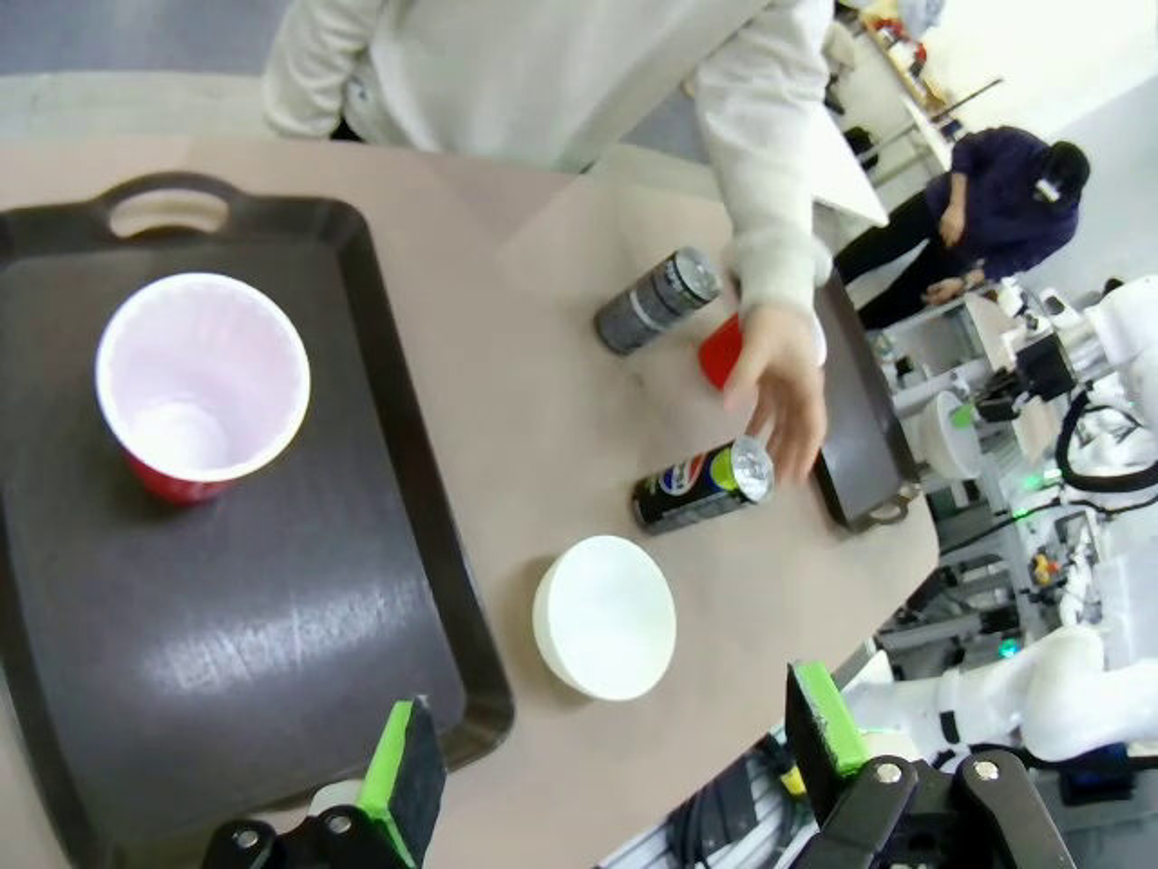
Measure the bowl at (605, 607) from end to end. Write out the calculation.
Real size ≈ 11.1 cm
Edge pixels: (605, 536), (605, 699)
Apparent size = 699 - 536 = 163 px
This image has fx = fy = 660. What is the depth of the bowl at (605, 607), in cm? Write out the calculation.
Distance from the camera = focal length × real size / apparent size = 660 × 11.1 / 163 = 44.9 cm
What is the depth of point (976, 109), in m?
2.935
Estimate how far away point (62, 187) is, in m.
0.315
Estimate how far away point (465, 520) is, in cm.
44.3
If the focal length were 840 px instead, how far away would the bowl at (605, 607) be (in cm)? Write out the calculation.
Distance from the camera = focal length × real size / apparent size = 840 × 11.1 / 163 = 57.2 cm
